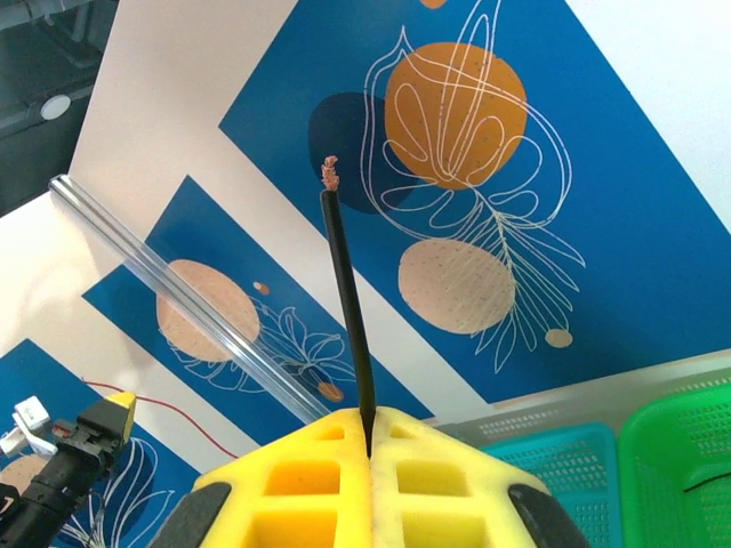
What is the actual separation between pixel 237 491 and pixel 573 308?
588 mm

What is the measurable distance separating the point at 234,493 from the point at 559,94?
46.9 centimetres

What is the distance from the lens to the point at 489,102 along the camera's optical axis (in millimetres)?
461

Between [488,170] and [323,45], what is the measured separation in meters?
0.231

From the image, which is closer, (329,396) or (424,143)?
(424,143)

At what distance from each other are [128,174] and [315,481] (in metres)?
0.842

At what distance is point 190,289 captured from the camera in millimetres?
919

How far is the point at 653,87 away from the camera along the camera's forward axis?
0.395m

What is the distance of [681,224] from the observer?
1.499ft

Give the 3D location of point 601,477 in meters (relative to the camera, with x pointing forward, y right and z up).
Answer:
(0.627, 0.336, -0.288)

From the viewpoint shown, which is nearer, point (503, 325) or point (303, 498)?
point (303, 498)

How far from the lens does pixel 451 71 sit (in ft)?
1.504

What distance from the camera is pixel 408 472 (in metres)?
0.072

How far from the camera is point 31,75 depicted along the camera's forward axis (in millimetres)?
2877

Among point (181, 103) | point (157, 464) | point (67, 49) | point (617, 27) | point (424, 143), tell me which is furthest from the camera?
point (67, 49)

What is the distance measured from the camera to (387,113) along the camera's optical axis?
51.6 centimetres

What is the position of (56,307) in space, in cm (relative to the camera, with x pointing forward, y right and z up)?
(78.4, -54.1, -5.9)
